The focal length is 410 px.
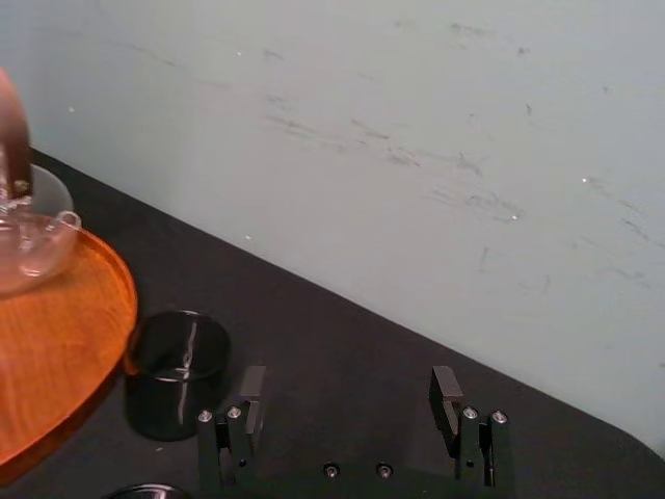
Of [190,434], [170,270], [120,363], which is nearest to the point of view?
[190,434]

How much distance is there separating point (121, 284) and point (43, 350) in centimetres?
9.4

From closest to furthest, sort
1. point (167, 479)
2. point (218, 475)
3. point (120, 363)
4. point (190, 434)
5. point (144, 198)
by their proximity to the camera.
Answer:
point (218, 475) → point (167, 479) → point (190, 434) → point (120, 363) → point (144, 198)

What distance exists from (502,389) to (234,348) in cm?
26.3

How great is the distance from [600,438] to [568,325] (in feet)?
0.348

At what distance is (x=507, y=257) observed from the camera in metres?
0.391

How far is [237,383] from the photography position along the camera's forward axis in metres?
0.321

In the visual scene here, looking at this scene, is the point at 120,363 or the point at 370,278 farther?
the point at 370,278

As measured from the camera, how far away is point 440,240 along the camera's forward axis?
410mm

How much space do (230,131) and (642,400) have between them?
504 millimetres

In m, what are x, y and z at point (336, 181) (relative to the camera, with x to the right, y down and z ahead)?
(0.002, -0.078, 0.427)

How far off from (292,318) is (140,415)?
17.8 centimetres

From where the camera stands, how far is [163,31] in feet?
1.444

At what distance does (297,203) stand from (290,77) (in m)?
0.129

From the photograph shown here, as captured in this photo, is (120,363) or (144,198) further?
(144,198)

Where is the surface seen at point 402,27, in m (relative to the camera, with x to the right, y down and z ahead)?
(0.059, -0.198, 0.352)

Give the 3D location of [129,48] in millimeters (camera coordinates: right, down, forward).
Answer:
(-235, -238, 464)

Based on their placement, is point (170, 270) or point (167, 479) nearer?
point (167, 479)

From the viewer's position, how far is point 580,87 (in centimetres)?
32.0

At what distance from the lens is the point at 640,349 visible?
1.235 feet

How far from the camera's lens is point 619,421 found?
16.13 inches

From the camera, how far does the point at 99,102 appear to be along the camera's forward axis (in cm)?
51.0

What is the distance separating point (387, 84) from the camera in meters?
0.374
